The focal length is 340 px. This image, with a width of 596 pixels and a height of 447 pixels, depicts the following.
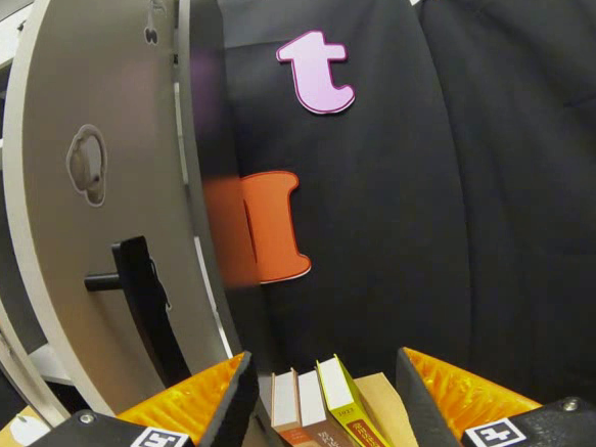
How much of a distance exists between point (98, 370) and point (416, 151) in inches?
31.68

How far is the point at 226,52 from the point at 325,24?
300 millimetres

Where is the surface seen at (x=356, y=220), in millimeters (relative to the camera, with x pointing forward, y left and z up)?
(766, -138, 7)

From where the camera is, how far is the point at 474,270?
0.754 metres

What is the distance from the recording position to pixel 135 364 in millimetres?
151

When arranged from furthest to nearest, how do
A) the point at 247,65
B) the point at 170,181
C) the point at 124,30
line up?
the point at 247,65 > the point at 170,181 > the point at 124,30

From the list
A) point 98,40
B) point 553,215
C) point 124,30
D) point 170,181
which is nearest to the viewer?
point 98,40

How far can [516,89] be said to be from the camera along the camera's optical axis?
563 mm

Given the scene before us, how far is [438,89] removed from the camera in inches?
30.07

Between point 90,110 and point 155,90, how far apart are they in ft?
0.452

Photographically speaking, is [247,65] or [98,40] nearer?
[98,40]

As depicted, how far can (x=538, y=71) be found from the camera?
0.489 meters

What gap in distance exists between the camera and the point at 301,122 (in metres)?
0.758

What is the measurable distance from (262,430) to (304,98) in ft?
2.540

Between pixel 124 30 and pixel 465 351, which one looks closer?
pixel 124 30

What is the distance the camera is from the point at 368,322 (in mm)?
769

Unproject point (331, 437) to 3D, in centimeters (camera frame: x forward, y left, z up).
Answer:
(33.5, -3.7, -31.5)

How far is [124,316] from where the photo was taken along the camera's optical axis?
0.518ft

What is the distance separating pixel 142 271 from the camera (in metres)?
0.135

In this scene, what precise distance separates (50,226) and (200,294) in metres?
0.229

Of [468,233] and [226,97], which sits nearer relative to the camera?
[226,97]

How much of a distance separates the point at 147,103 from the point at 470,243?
0.790m

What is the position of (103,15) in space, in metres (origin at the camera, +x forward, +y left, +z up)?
(0.144, 0.134, 0.151)
